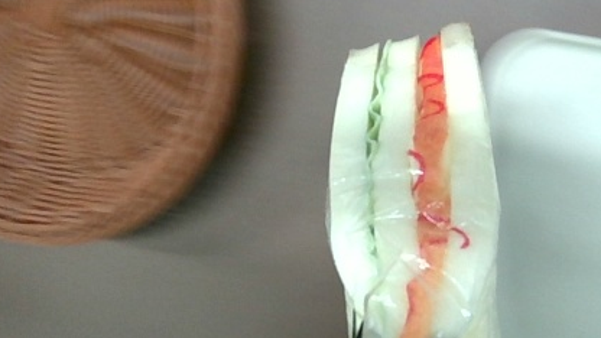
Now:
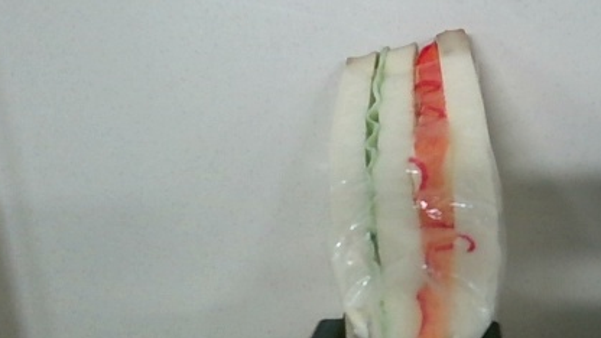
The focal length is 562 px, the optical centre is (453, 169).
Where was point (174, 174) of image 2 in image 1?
[597, 231]
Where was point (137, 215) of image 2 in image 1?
[564, 248]
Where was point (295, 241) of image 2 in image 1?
out of view
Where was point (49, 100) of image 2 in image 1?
[536, 170]
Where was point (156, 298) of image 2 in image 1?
[556, 297]
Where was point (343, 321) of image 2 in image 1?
on the gripper
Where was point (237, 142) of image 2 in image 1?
out of view
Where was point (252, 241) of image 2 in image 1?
out of view
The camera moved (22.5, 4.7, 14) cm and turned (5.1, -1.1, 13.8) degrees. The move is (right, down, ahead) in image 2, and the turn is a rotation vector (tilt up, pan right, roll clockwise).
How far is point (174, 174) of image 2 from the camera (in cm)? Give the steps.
Match in image 1: (597, 231)
Lens distortion: small
Without the rotation = (597, 231) rotated by (-5.1, 1.1, -13.8) degrees = (627, 244)
Disparity in x = 627 - 174 = 453 px
Pixels from centre = 627 - 453 = 174 px
Depth = (focal length * move right - pixels from centre * move ahead) / disparity = (562 * 22.5 - 174 * 14) / 453 = (12645 - 2436) / 453 = 10209 / 453 = 22.5 cm
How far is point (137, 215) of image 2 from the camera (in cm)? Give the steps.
Match in image 1: (564, 248)
Lens distortion: small
Without the rotation = (564, 248) rotated by (-5.1, 1.1, -13.8) degrees = (599, 269)
Disparity in x = 599 - 137 = 462 px
Pixels from centre = 599 - 453 = 146 px
Depth = (focal length * move right - pixels from centre * move ahead) / disparity = (562 * 22.5 - 146 * 14) / 462 = (12645 - 2044) / 462 = 10601 / 462 = 22.9 cm
